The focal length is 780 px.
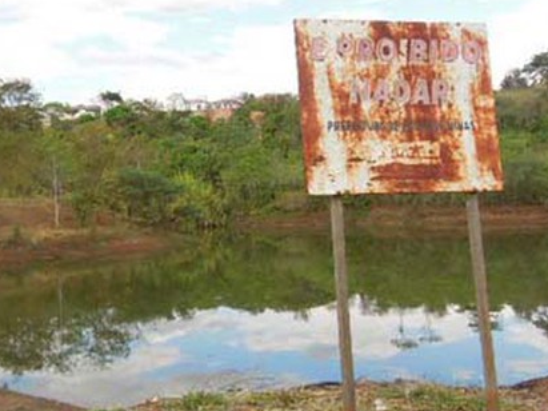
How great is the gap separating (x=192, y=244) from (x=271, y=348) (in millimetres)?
28972

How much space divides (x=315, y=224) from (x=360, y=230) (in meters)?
4.37

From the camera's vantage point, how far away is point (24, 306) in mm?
24438

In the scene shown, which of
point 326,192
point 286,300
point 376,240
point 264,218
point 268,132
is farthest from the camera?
point 268,132

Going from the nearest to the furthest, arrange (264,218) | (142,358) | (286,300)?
(142,358), (286,300), (264,218)

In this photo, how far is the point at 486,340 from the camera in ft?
23.0

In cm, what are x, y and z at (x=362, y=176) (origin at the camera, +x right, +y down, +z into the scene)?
(76, -25, 677)

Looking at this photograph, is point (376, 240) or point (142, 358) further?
point (376, 240)

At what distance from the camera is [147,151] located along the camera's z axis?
53.5m

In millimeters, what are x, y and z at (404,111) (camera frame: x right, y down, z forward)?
(1150, -829, 6974)

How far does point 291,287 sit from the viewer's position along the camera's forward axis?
26736 mm

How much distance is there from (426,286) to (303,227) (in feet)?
98.2

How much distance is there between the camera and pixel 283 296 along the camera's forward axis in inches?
963

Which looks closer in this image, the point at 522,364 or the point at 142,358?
the point at 522,364

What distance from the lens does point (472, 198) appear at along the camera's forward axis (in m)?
7.26

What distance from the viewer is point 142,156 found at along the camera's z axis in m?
52.2

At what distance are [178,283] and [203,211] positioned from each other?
74.3 feet

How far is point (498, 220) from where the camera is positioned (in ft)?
165

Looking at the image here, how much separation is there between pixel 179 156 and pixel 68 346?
136 ft

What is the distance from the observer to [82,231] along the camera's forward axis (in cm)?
4111

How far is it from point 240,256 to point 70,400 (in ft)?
86.6

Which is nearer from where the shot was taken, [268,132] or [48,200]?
[48,200]

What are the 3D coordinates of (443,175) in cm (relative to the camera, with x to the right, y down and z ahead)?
(150, -26, 701)
